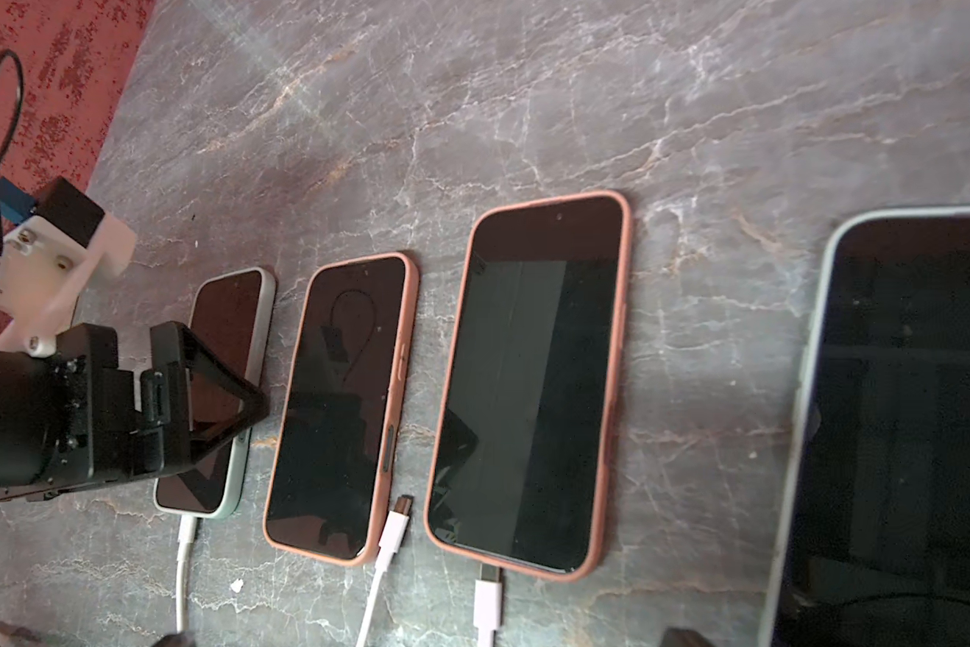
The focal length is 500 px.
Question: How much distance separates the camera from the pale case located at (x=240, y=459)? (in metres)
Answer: I'd estimate 0.301 meters.

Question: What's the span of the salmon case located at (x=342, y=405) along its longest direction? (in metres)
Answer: Maybe 0.154 meters.

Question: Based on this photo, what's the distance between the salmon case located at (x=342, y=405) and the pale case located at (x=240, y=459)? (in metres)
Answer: Approximately 0.083 meters.

